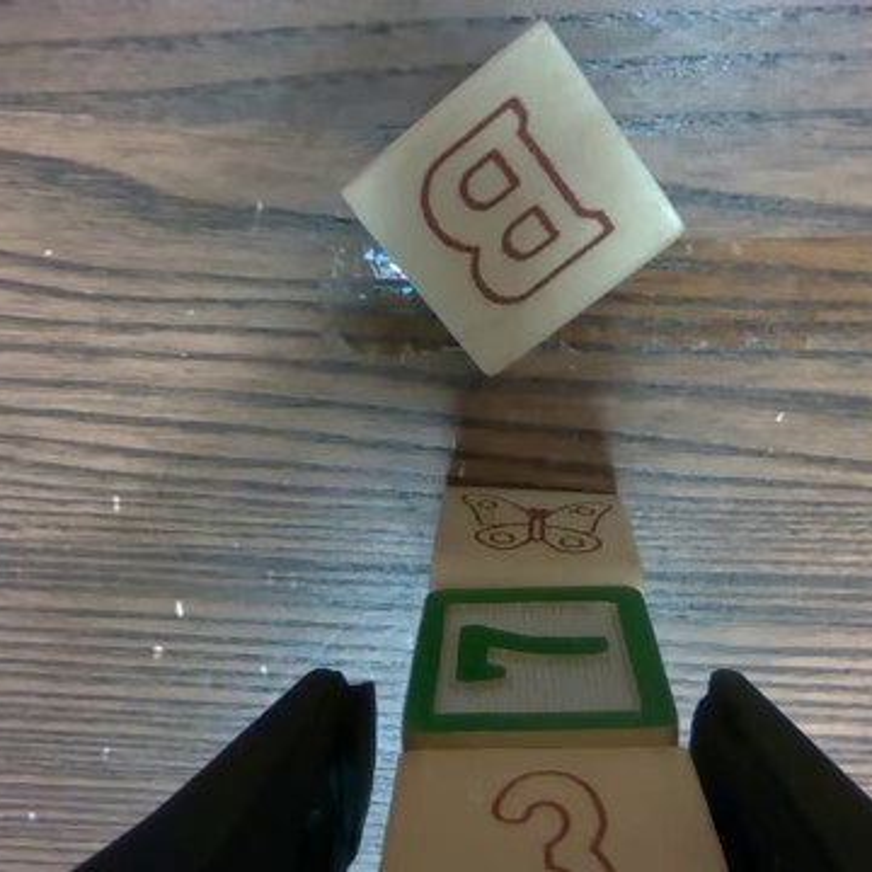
[request] To reach the tower near [541, 660], how far do I go left or right, up or down, forward or back?
[reply] right 0.005 meters; up 0.009 meters; back 0.000 meters
